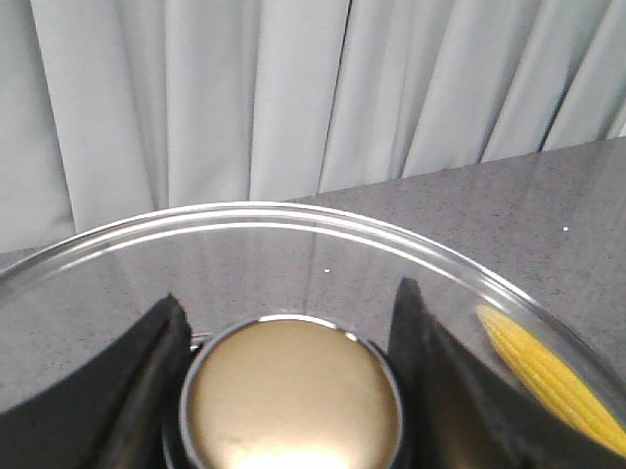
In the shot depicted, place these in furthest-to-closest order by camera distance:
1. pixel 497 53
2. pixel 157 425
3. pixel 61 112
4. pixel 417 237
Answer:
pixel 497 53, pixel 61 112, pixel 417 237, pixel 157 425

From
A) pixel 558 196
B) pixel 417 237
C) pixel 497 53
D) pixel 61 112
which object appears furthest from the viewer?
pixel 558 196

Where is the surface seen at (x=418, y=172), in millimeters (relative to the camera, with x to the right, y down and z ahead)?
(143, -84, 749)

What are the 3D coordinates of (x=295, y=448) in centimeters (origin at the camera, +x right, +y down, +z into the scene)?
(-0.3, 3.4, 8.9)

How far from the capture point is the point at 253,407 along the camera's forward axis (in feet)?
0.308

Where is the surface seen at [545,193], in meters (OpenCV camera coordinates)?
(0.314, -0.056, 0.750)

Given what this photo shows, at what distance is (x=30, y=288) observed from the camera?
0.173 m

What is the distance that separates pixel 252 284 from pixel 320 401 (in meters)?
0.410

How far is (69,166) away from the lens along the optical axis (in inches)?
19.81

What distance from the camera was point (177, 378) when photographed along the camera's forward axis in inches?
4.11

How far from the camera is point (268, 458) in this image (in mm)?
87

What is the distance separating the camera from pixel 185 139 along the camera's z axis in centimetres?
55.1

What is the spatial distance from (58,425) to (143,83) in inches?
18.54

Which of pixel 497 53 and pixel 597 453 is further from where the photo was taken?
pixel 497 53

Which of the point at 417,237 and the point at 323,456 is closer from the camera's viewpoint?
the point at 323,456

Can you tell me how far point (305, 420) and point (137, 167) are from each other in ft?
1.612

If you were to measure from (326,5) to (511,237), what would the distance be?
0.341 meters

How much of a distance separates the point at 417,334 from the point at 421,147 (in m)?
0.638

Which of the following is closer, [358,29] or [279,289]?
[279,289]

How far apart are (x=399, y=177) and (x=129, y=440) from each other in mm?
681

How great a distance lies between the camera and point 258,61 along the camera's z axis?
21.33 inches

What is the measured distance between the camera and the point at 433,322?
4.23 inches

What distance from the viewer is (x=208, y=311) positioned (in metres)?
0.490
